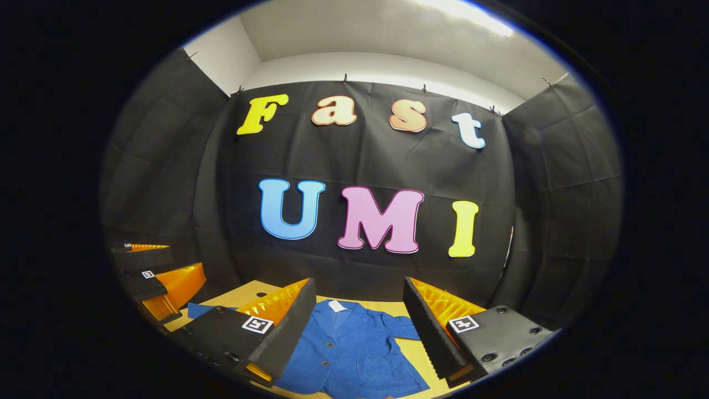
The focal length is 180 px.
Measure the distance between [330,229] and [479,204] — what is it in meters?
0.764

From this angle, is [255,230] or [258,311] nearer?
[258,311]

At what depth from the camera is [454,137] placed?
0.814 metres

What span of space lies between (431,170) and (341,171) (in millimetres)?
430

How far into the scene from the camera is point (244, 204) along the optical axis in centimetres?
76.9

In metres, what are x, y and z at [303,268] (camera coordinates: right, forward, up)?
(-0.248, 0.762, -0.346)

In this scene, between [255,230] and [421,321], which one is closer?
[421,321]

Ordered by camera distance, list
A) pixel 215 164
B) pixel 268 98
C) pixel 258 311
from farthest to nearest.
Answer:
pixel 268 98, pixel 215 164, pixel 258 311

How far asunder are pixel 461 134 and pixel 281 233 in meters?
1.139

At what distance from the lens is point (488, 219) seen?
749 millimetres

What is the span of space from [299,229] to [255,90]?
3.433 ft

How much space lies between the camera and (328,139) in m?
0.806

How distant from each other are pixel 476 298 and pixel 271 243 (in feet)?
3.937

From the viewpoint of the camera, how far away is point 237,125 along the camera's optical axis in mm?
757

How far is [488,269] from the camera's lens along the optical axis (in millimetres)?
721

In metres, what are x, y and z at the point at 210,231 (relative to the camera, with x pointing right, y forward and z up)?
(-0.758, 0.679, -0.165)

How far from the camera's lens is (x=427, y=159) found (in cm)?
79.6

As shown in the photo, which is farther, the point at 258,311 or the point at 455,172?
the point at 455,172

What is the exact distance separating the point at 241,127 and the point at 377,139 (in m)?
0.772

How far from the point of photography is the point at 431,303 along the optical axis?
8.8cm

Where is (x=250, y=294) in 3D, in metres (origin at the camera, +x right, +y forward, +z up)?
(-0.492, 0.613, -0.478)

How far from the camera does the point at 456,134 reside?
2.677 feet

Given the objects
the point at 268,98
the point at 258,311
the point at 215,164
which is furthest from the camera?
the point at 268,98
